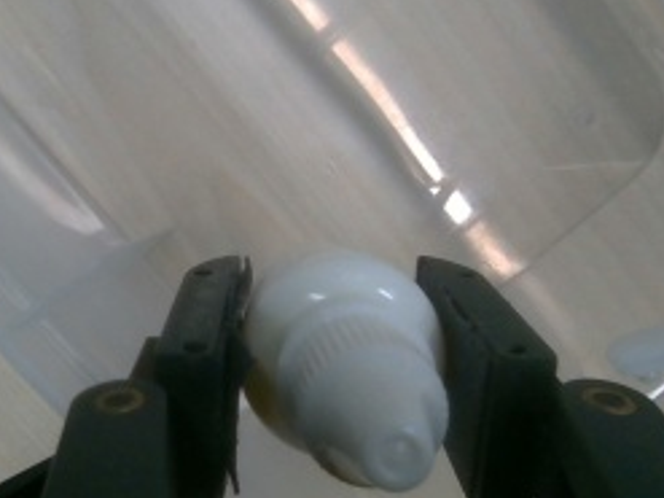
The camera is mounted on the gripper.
**Question:** Does the white bottle at (x=348, y=370) fit in 0.01 m of space side to side?
**Answer:** no

**Question:** Tell me the distance from the viewpoint to the white bottle at (x=348, y=370).
**Answer:** approximately 0.073 m

